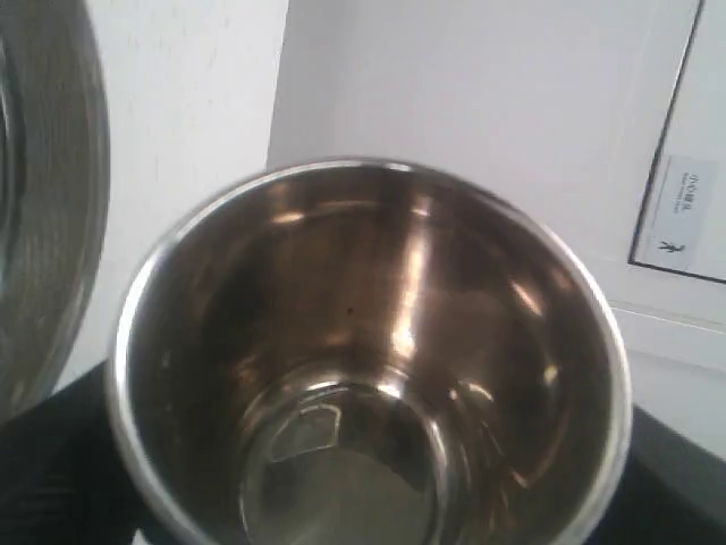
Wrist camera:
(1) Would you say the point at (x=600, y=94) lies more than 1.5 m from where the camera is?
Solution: nope
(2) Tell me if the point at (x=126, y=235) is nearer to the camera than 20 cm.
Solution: nope
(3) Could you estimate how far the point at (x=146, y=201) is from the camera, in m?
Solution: 0.329
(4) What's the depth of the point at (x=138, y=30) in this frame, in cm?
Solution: 29.8
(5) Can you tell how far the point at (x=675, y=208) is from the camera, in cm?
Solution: 78.6
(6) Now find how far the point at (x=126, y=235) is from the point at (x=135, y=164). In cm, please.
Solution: 4.0
